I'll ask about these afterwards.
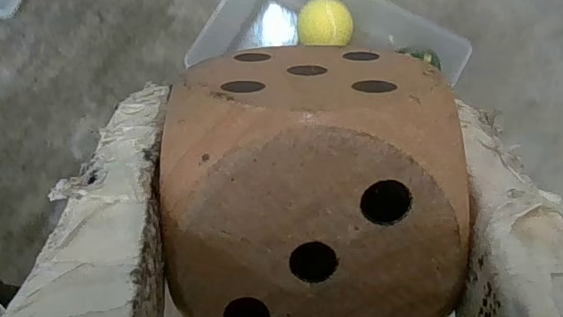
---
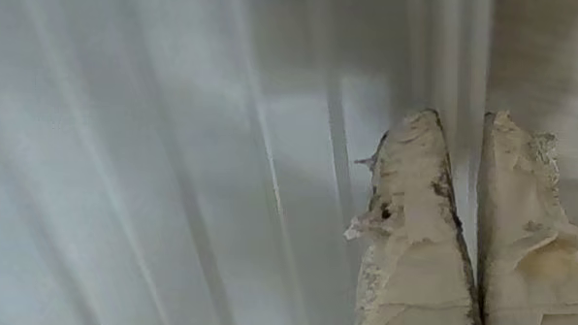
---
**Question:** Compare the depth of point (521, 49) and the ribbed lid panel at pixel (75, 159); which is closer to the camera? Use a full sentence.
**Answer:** Of point (521, 49) and the ribbed lid panel at pixel (75, 159), the shallower in depth is point (521, 49).

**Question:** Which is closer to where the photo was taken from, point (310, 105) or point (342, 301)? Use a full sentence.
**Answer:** Of point (310, 105) and point (342, 301), the one in front from the camera's view is point (310, 105).

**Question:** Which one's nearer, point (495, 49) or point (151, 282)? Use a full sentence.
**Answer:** Point (495, 49) and point (151, 282) differ in depth, and the closer of them is point (495, 49).

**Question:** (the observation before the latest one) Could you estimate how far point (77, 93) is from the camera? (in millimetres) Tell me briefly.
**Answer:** Point (77, 93) appears at a camera distance of 687mm.

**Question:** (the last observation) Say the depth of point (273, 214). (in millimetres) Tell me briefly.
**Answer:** The camera is separated from point (273, 214) by 145mm.

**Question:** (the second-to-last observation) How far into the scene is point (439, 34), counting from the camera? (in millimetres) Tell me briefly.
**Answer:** From the lens, point (439, 34) is about 623mm away.

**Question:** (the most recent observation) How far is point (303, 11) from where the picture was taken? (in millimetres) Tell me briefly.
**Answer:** The estimated depth of point (303, 11) from the camera is 117mm.

